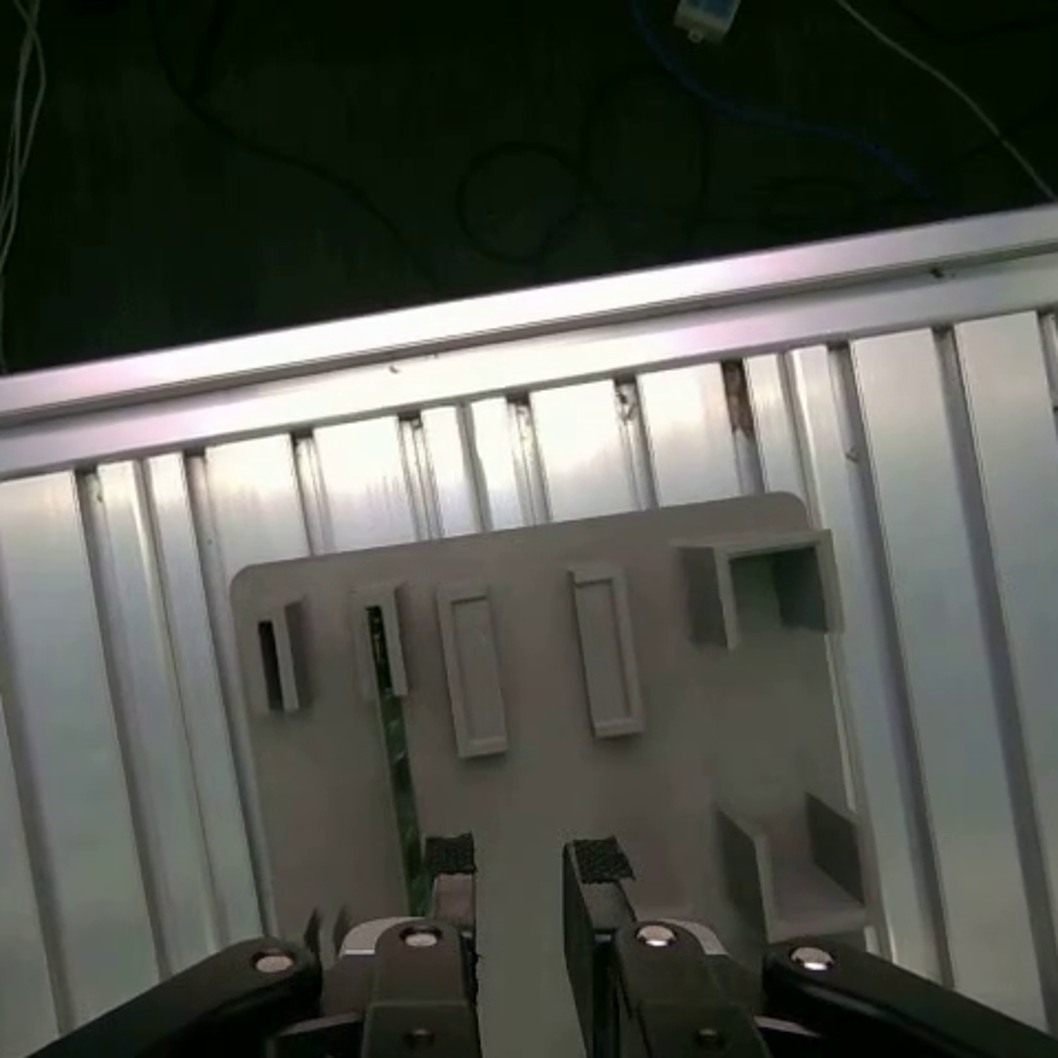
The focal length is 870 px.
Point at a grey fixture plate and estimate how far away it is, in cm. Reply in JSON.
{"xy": [536, 552], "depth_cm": 30.9}
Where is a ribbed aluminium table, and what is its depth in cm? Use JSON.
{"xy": [29, 660], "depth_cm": 31.8}
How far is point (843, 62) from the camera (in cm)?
114.1
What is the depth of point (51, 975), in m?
0.32
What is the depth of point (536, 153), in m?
1.14
